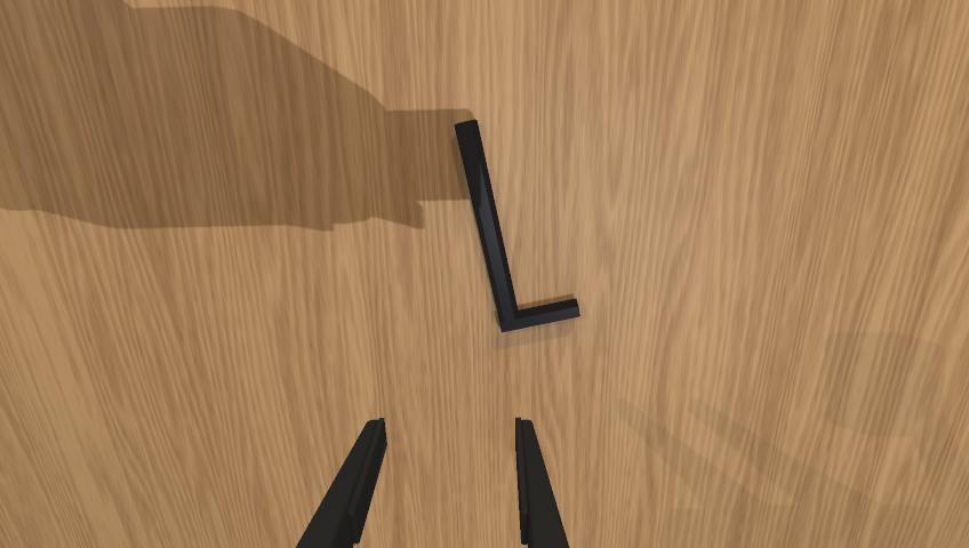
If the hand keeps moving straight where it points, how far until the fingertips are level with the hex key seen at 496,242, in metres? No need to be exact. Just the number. 0.10
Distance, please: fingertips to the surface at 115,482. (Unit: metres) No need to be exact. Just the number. 0.23
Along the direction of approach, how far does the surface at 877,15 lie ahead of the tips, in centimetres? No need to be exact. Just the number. 12
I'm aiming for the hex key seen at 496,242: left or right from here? right
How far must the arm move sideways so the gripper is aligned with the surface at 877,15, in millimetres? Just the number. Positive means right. 147
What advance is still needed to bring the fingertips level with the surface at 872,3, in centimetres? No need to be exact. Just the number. 12
